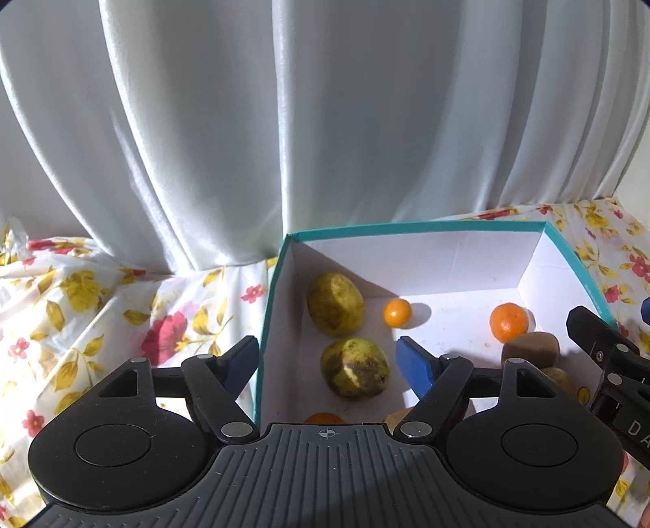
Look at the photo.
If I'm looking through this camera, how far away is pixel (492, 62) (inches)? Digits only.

10.1

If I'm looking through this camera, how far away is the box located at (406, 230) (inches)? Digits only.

11.1

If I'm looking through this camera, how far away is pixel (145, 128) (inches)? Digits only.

9.4

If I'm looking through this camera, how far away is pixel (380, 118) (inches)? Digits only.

12.1

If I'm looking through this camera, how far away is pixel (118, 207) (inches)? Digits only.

13.0

